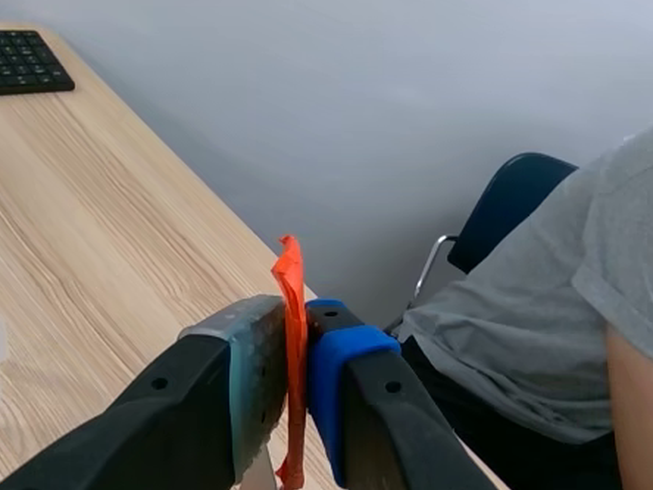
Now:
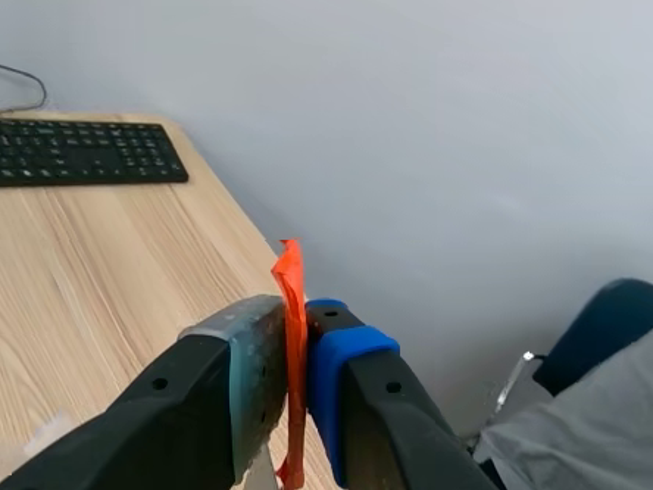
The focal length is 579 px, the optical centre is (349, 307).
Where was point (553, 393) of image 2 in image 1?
[466, 271]
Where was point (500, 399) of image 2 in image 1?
[419, 283]
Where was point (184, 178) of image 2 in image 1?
[69, 86]
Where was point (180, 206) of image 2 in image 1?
[68, 114]
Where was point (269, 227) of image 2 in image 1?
[171, 137]
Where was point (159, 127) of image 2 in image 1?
[34, 33]
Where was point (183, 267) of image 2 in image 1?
[79, 172]
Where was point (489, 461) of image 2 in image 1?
[410, 338]
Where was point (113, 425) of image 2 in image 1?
on the gripper
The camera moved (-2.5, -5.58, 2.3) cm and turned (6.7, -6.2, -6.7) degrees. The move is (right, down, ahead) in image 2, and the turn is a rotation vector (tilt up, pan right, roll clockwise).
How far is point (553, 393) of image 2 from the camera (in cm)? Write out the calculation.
Same point in image 1: (466, 271)
Lens distortion: small
With the camera's turn undone = (466, 271) rotated by (-6.7, 6.2, 6.7) degrees = (533, 357)
Parallax in y = 357 - 393 = -36 px
Pixels from centre = 357 - 307 = 50 px
Depth = (focal length * move down - pixels from centre * move ahead) / parallax = (579 * (-5.58) - 50 * 2.3) / (-36) = (-3230.82 - 115) / (-36) = -3345.82 / (-36) = 92.9 cm
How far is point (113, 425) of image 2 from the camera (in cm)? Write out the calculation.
Same point in image 1: it moves with the camera, so can't triangulate
Depth ≈ 7.5 cm
